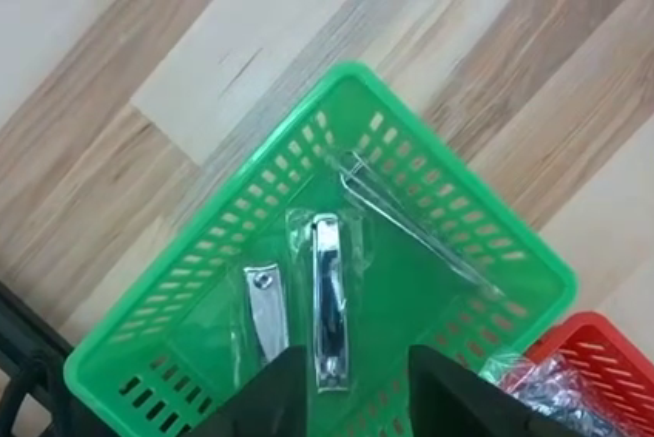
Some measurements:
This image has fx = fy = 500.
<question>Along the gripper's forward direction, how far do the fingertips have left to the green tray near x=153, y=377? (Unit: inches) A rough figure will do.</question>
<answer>Estimated 3 inches.</answer>
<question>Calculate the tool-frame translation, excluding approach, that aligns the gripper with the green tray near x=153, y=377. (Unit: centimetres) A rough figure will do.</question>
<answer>Move 8 centimetres to the left and 5 centimetres down.</answer>
